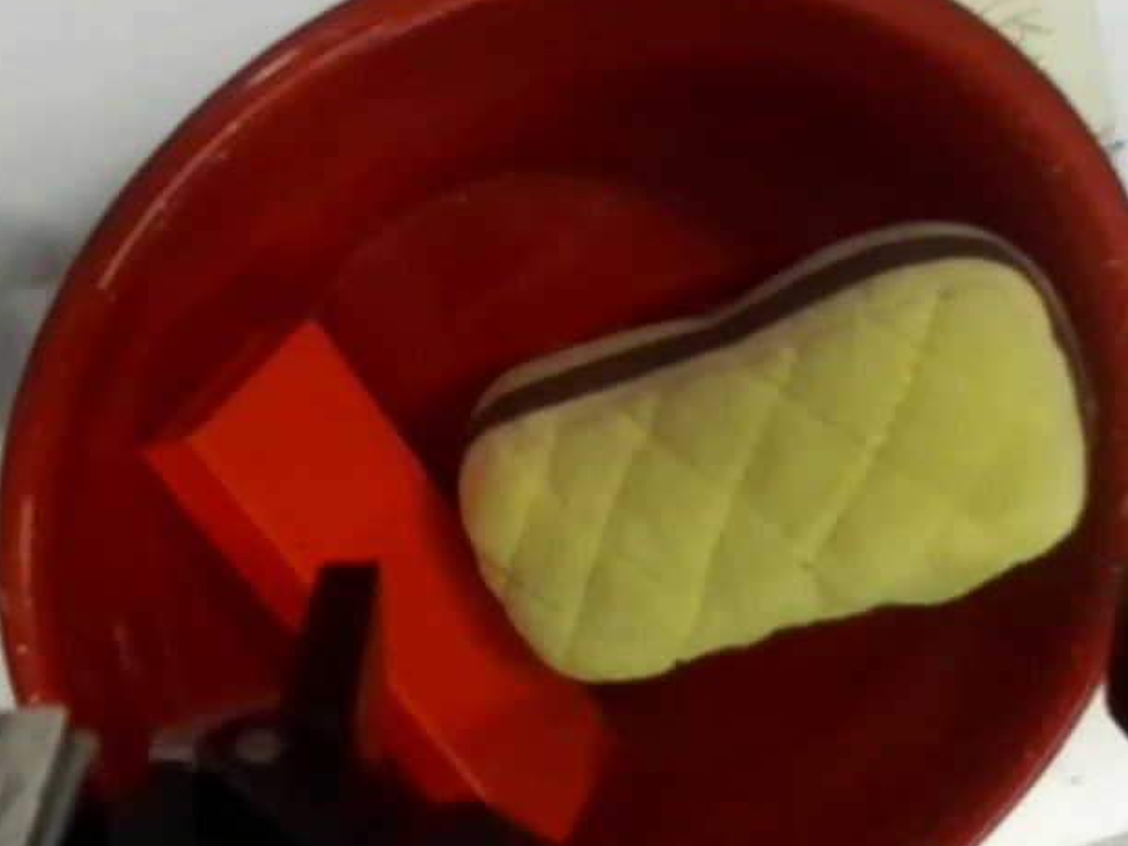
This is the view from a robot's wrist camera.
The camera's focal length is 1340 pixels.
To pick up the yellow plushy at (786, 462), how wide is it across? In centimetres, please.

4.5 cm

What distance is the yellow plushy at (786, 462) from the camera at? In centimetres, please.

17.4 cm

Whats the length of the yellow plushy at (786, 462)
In centimetres, please.

8.4 cm

